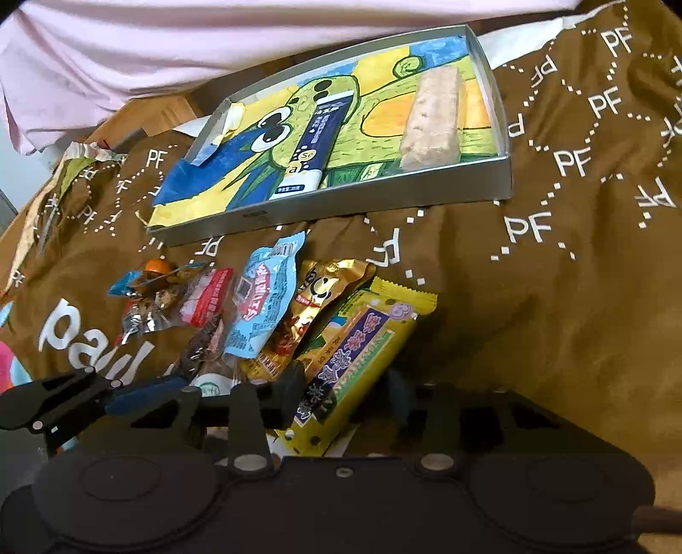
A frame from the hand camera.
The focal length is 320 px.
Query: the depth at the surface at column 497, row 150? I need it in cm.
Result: 18.8 cm, roughly.
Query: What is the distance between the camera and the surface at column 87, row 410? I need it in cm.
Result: Looks like 12.5 cm.
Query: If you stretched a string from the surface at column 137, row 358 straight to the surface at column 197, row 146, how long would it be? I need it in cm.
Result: Approximately 27.7 cm.
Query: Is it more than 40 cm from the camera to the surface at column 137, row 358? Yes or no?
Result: No.
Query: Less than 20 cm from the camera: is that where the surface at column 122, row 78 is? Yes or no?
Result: No.
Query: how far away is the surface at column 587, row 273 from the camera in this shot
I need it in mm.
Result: It's roughly 130 mm from the lens.
